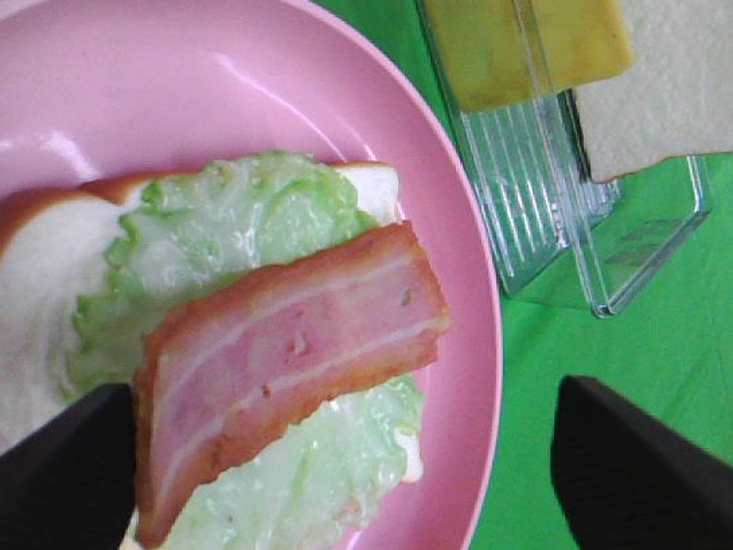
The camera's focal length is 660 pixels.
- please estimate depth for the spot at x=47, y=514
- ~8.6 cm
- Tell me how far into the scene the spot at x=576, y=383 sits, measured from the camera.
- ~11.5 cm
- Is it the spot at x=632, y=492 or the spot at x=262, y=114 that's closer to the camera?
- the spot at x=632, y=492
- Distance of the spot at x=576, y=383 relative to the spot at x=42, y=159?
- ~12.9 cm
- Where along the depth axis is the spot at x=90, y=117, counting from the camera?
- ~16.4 cm
